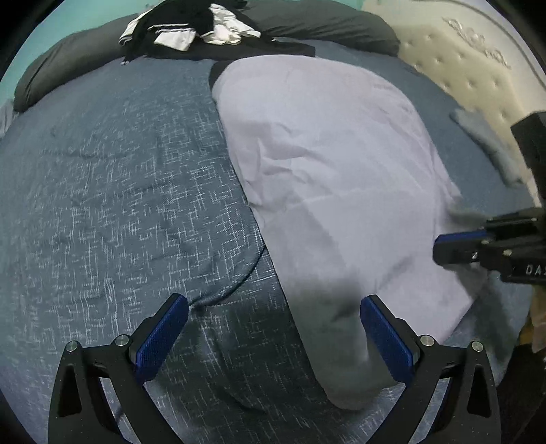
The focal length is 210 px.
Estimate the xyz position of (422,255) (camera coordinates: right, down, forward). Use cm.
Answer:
(11.5, 1.9, 13.3)

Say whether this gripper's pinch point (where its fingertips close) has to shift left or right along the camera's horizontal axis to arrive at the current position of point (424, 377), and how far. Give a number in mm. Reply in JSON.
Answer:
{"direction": "right", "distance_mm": 47}

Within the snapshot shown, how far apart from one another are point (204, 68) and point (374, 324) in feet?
1.56

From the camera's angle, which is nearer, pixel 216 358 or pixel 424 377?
pixel 424 377

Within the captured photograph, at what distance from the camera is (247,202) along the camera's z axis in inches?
7.18

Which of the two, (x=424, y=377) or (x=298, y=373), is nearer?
(x=424, y=377)

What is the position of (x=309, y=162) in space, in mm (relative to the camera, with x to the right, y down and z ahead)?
(27, -52, 153)

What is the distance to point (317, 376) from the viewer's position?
123mm

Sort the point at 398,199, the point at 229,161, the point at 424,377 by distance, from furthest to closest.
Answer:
the point at 229,161 → the point at 398,199 → the point at 424,377

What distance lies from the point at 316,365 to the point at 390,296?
0.07 m

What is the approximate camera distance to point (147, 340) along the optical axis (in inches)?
2.44

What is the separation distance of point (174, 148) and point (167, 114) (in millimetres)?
80

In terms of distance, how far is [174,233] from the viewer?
161 mm

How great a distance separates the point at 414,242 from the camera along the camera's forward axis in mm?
135

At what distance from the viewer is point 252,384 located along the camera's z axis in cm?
11.8

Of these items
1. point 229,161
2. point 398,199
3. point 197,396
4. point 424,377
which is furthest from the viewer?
point 229,161

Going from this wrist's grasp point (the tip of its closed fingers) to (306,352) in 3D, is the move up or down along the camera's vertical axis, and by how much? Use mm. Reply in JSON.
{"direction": "down", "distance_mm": 52}

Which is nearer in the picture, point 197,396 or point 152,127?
point 197,396

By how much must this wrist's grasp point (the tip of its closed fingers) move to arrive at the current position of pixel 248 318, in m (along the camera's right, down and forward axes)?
(-0.018, 0.028, 0.011)

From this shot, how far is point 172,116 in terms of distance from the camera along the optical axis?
226mm

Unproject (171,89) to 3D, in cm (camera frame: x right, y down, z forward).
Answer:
(-16.9, -23.3, 26.0)

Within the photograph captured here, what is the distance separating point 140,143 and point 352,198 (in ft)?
0.77

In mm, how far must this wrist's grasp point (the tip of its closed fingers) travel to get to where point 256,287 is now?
27

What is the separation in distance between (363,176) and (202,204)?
0.14 meters

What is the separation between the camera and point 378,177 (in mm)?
151

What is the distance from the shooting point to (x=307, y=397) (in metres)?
0.12

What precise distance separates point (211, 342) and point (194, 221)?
0.10m
